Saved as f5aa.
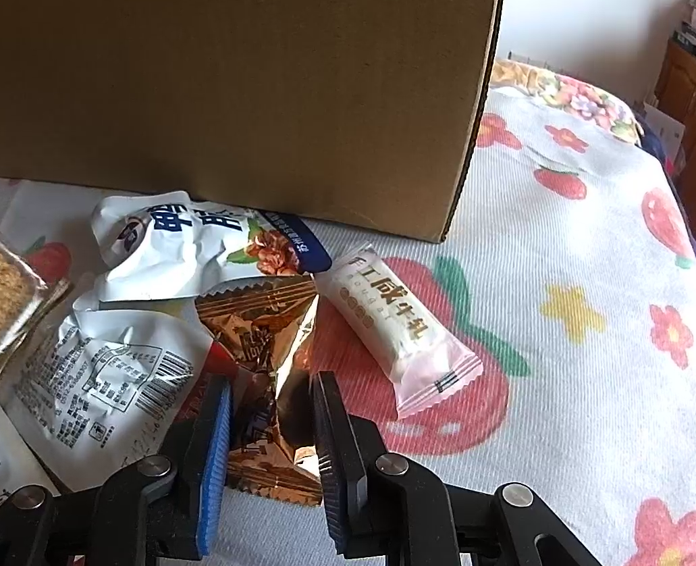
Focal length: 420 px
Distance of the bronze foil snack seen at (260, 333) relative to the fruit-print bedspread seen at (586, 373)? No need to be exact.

12cm

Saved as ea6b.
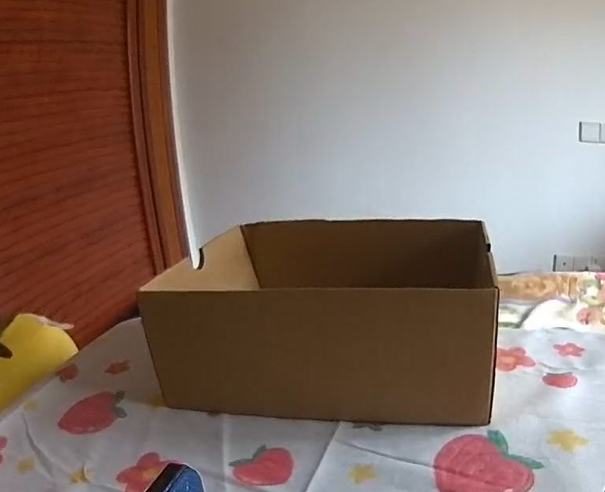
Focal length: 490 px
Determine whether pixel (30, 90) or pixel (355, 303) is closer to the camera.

Pixel (355, 303)

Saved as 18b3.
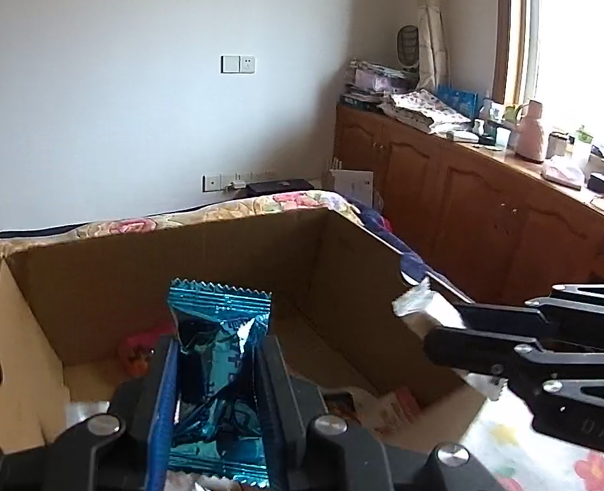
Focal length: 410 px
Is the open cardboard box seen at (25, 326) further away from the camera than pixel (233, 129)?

No

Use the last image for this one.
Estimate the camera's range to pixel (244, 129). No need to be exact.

194cm

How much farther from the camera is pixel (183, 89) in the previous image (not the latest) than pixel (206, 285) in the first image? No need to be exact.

217cm

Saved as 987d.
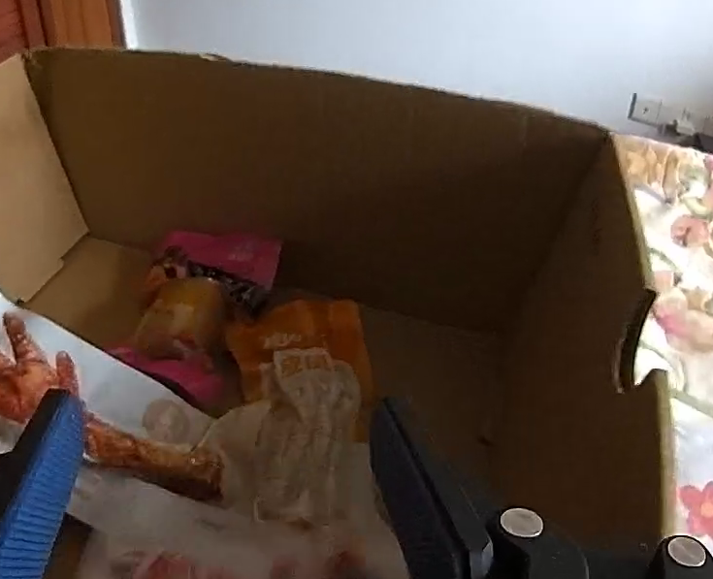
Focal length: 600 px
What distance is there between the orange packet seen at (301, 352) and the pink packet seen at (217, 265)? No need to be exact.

7cm

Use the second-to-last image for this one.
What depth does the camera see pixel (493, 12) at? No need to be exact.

153cm

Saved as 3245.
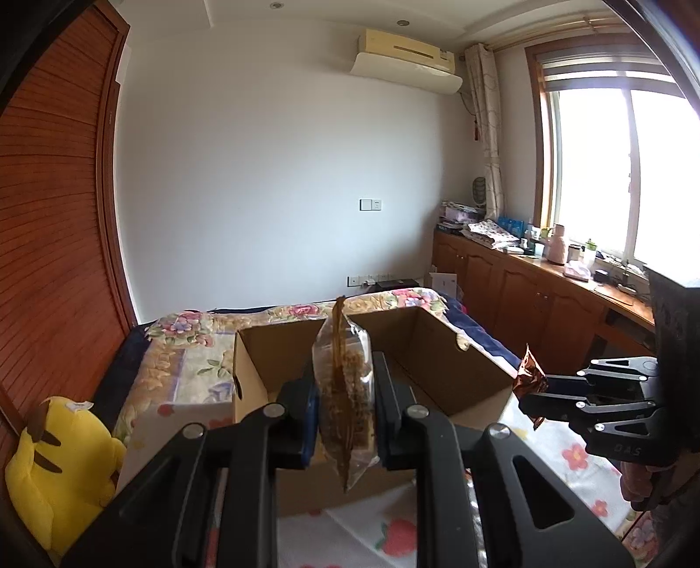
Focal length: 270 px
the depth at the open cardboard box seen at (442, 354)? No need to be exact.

39cm

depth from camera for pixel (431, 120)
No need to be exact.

178cm

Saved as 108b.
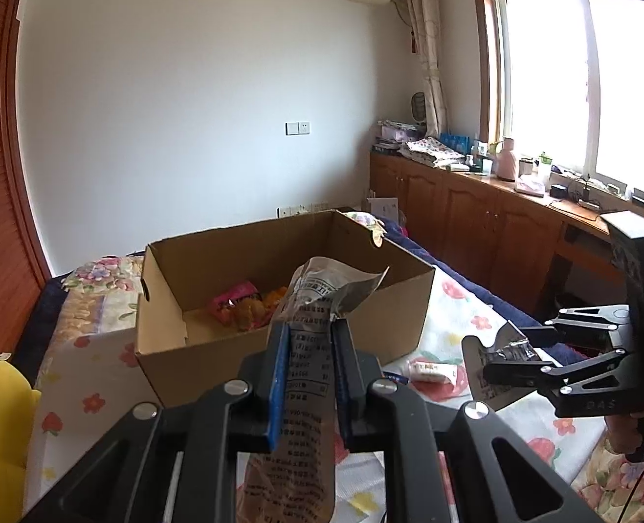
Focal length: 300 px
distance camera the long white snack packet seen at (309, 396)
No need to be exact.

10cm

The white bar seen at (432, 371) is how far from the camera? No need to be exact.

32cm

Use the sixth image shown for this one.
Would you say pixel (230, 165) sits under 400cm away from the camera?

Yes

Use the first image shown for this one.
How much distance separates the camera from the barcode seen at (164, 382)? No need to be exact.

11cm

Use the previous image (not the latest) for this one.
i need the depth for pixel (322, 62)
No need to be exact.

140cm

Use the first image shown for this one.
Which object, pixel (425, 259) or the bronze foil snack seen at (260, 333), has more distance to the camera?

Pixel (425, 259)

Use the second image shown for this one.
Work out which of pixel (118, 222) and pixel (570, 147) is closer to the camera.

Pixel (118, 222)

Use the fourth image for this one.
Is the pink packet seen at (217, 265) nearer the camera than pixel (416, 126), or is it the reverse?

Pixel (416, 126)

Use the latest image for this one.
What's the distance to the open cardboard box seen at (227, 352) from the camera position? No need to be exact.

22cm

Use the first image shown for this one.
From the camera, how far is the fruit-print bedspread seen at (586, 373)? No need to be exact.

14cm

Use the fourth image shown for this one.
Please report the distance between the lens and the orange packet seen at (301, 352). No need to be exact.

27cm

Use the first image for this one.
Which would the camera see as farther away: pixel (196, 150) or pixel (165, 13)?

Pixel (196, 150)

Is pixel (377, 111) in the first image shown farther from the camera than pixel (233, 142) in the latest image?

No

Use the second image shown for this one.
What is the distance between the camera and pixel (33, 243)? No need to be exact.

95cm

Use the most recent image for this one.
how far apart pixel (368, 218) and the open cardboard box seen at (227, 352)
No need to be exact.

127cm

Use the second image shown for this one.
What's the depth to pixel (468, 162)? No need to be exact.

196cm

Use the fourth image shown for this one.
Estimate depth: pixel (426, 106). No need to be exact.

24cm

